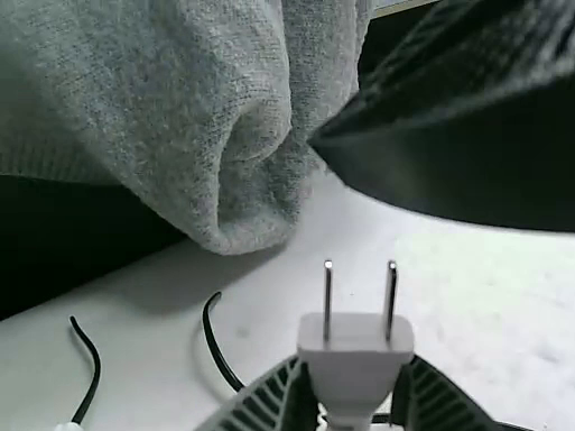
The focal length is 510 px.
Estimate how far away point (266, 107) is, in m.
0.327
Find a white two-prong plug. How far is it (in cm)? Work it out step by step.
Pixel: (354, 336)
Edge pixels: (307, 364), (405, 364)
Apparent size = 405 - 307 = 98 px
True size: about 2.3 cm
Distance = focal length * true size / apparent size = 510 * 2.3 / 98 = 12.0 cm
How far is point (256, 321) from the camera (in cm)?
32.9
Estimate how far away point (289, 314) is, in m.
0.330
